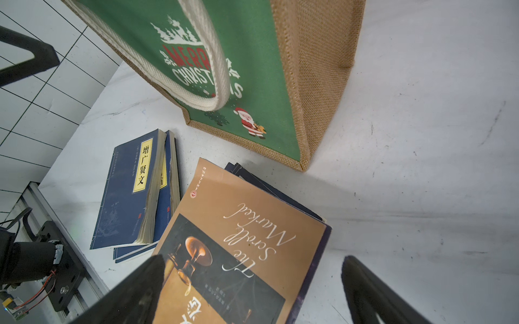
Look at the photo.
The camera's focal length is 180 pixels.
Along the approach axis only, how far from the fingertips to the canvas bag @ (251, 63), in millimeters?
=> 106 millimeters
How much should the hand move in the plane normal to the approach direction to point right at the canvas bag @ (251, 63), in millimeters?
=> left 2 millimeters / up 89 millimeters
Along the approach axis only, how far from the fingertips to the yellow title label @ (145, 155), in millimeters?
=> 234 millimeters
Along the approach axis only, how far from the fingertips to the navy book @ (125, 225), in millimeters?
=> 148 millimeters
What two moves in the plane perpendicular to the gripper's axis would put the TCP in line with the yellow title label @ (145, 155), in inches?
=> left 7.7 inches / down 2.0 inches
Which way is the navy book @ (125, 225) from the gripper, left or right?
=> left
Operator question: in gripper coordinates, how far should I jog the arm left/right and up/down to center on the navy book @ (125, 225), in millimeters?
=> left 200 millimeters / down 122 millimeters
